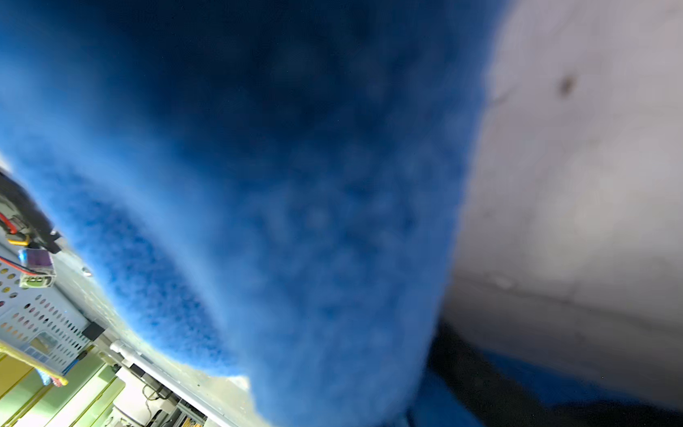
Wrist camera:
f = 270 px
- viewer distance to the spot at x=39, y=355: 46.3 centimetres
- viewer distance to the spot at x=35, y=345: 45.1 centimetres
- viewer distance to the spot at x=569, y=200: 4.2 centimetres
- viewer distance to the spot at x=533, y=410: 6.5 centimetres
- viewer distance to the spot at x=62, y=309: 47.9 centimetres
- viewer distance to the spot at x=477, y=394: 7.5 centimetres
